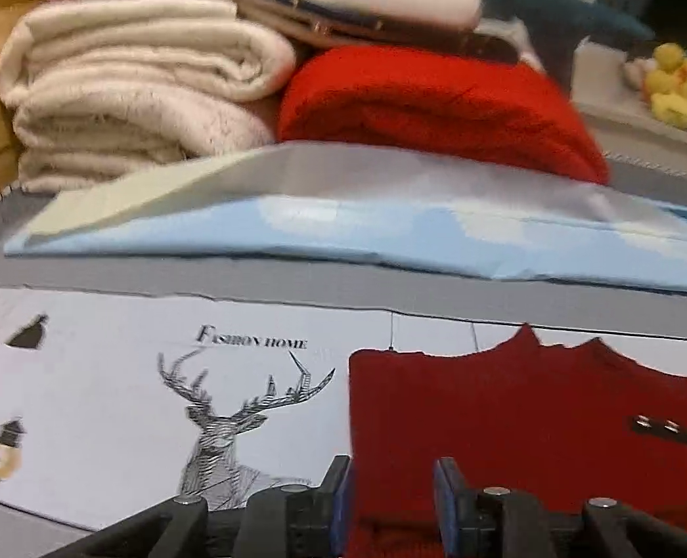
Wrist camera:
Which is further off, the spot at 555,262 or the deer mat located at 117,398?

The spot at 555,262

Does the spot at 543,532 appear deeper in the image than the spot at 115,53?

Nope

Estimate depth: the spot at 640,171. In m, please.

1.112 metres

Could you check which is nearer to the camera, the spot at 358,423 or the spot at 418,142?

The spot at 358,423

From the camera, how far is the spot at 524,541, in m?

0.073 metres

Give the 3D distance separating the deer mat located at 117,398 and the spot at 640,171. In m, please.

1.277 metres

